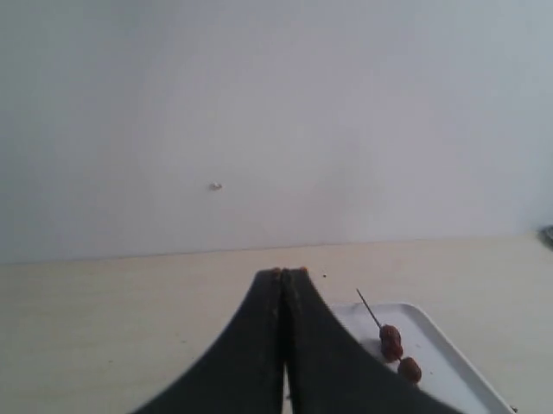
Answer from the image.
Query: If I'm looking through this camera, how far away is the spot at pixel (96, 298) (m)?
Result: 0.596
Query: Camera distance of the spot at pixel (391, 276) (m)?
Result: 0.728
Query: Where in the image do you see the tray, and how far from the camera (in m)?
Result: (449, 361), 0.529 m
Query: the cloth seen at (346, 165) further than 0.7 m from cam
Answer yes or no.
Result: Not in this picture.
